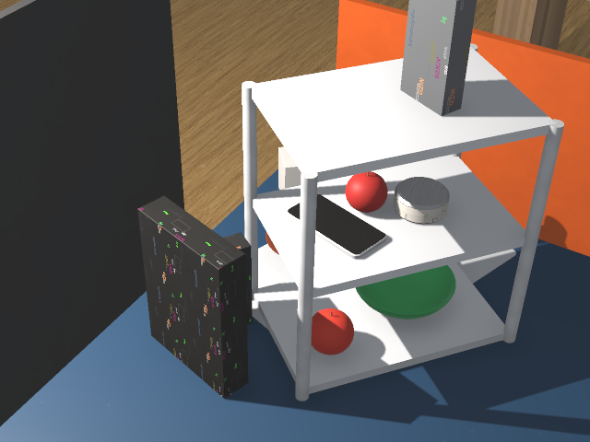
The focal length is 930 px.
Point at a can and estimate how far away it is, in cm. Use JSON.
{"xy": [421, 200], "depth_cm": 142.9}
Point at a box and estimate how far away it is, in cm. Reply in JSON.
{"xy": [195, 295], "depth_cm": 136.0}
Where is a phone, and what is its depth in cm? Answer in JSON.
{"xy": [342, 228], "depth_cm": 141.3}
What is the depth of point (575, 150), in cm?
185.0
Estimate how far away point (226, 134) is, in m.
3.59
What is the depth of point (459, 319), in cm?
156.5
